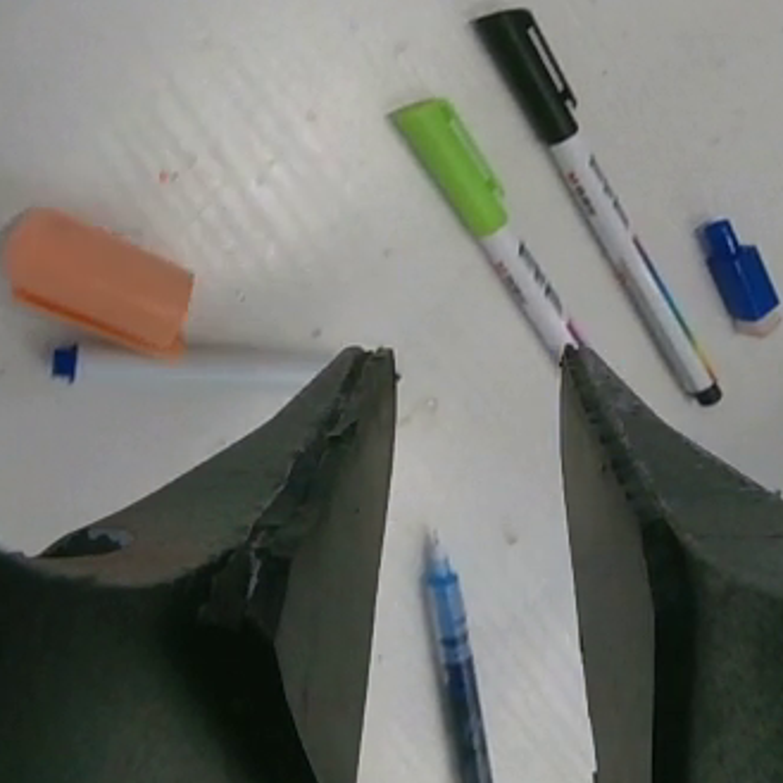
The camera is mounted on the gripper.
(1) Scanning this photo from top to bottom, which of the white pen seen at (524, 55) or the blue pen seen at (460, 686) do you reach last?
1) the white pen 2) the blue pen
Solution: 2)
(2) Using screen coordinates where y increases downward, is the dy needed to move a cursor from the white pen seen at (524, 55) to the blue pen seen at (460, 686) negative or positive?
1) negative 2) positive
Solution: 2)
